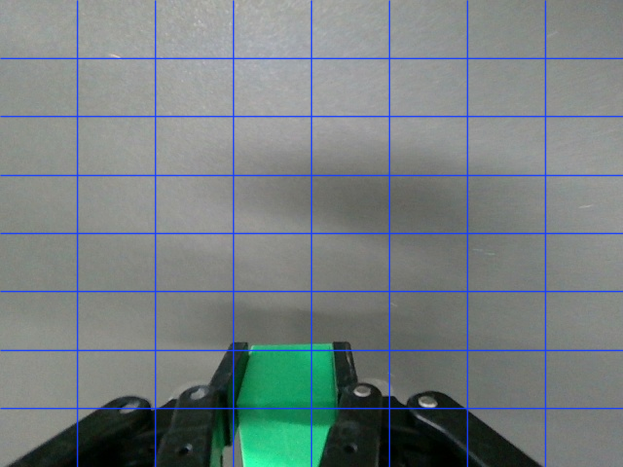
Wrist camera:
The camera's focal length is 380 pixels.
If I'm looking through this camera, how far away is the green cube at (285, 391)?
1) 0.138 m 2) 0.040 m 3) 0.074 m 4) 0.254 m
1

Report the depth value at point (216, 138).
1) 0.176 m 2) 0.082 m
1

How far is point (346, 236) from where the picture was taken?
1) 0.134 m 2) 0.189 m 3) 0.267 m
2

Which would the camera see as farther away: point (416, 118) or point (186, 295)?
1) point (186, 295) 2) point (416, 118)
1

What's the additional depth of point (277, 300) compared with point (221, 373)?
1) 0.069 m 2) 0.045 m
1

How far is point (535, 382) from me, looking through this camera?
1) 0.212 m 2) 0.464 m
1

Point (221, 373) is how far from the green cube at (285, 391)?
0.024 m

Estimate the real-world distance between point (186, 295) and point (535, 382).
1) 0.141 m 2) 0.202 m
2

